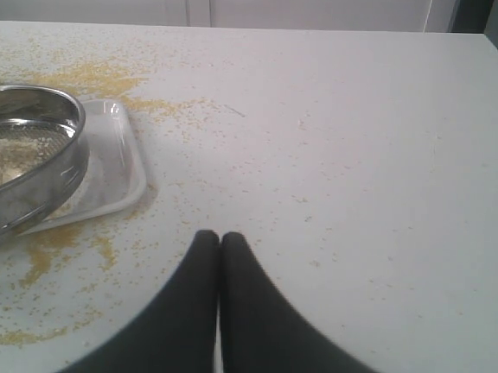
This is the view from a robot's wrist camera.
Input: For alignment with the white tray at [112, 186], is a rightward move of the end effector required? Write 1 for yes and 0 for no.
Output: 0
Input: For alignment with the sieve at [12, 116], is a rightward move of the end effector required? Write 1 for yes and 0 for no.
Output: 0
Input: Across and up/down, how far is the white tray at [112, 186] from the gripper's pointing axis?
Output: Left: 9.5 cm, down: 9.7 cm.
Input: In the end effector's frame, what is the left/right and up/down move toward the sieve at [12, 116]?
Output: Left: 21.4 cm, down: 5.4 cm.
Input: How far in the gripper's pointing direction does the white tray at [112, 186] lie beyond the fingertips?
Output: Approx. 25.3 cm.
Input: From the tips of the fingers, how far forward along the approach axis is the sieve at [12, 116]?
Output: Approx. 33.7 cm.
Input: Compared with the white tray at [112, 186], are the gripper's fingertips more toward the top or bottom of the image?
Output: Bottom.
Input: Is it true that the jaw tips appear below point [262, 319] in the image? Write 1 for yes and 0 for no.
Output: 0.
